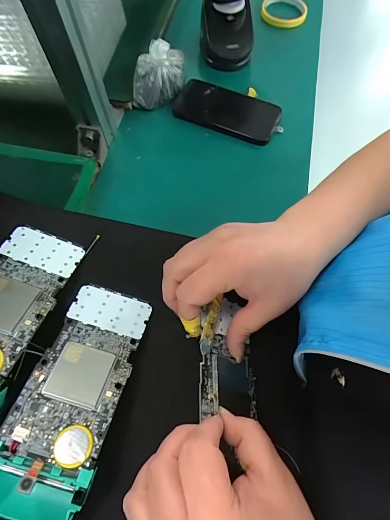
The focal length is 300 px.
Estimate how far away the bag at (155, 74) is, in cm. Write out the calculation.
Opposite edges: (158, 38), (158, 107)
Real size ≈ 10.7 cm
Apparent size = 107 - 38 = 69 px
Depth = focal length · real size / apparent size = 300 · 10.7 / 69 = 46.5 cm
